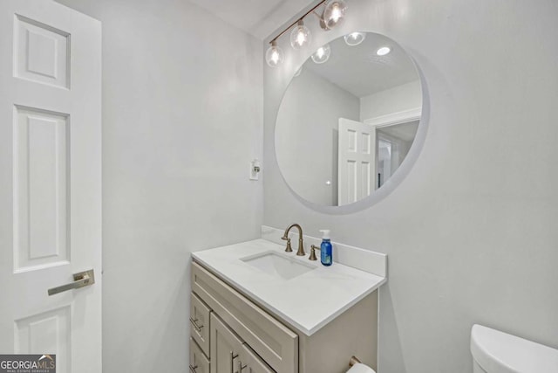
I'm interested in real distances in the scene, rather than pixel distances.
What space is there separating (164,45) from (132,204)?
0.93 metres

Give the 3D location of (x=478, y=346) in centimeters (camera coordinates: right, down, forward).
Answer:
(65, 52, 72)

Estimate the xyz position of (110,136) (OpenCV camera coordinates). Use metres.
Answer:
(-0.85, -0.25, 1.12)

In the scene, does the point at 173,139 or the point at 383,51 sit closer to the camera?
the point at 383,51

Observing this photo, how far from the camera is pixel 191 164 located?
1.40 metres

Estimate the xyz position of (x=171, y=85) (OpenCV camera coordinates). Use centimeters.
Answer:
(-64, -60, 131)

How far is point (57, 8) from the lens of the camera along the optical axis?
2.97 feet

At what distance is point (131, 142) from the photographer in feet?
3.88

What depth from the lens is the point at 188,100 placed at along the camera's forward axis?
4.53 ft

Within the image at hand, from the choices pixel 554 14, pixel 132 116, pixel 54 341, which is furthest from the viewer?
pixel 132 116

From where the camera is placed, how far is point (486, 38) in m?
0.80

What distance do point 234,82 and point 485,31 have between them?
4.41 feet

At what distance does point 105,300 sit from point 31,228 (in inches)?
19.2

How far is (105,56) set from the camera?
1.10 metres

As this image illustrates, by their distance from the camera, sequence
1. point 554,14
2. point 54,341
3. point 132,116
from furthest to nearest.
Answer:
point 132,116, point 54,341, point 554,14

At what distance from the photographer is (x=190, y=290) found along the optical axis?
142 centimetres

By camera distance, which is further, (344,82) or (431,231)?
(344,82)

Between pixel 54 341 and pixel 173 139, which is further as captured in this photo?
pixel 173 139

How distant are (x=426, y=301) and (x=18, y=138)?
1765 mm

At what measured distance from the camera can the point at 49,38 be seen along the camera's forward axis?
898mm

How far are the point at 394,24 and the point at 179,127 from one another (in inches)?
49.5

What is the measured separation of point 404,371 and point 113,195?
164 cm

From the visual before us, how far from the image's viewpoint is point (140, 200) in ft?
4.00
